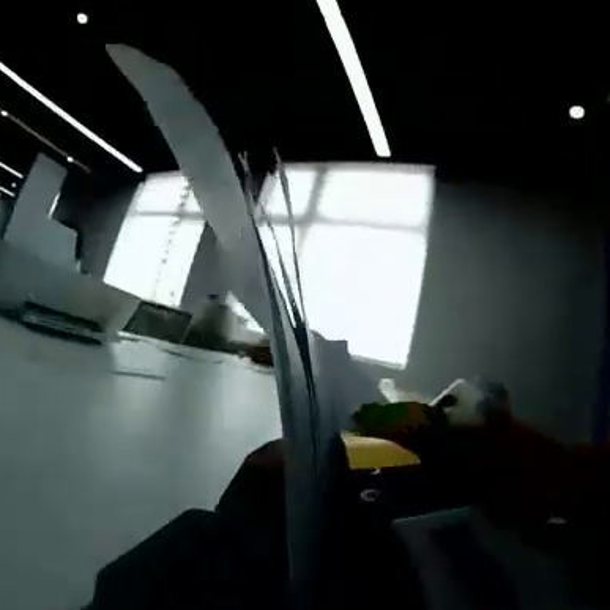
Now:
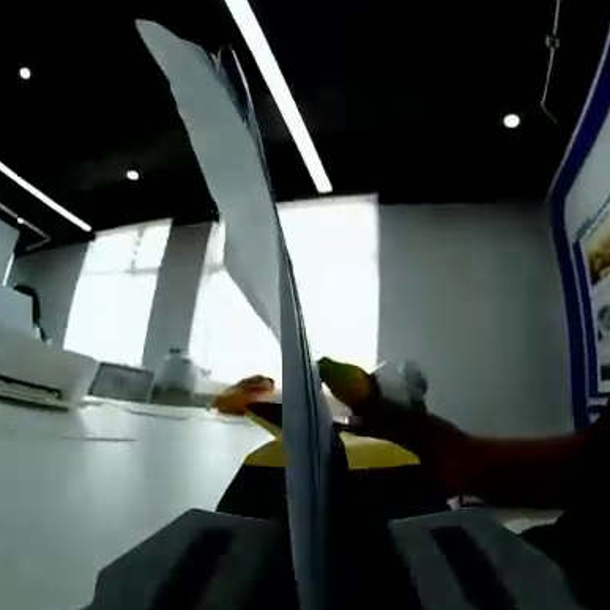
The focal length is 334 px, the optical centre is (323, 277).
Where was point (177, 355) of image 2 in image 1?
[215, 301]
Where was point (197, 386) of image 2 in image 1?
[233, 333]
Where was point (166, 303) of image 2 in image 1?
[210, 248]
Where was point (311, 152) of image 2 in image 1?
[374, 117]
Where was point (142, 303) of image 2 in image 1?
[187, 246]
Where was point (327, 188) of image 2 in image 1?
[385, 152]
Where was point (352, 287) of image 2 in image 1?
[399, 254]
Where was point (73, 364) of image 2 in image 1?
[111, 300]
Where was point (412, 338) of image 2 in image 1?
[451, 314]
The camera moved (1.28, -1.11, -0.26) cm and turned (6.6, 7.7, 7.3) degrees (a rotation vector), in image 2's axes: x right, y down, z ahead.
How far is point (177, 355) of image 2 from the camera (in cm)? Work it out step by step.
Match in image 1: (215, 301)
Lens distortion: too large to triangulate
Depth ≈ 235.0 cm
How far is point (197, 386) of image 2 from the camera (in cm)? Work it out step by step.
Match in image 1: (233, 333)
Lens distortion: too large to triangulate
Depth ≈ 231.1 cm
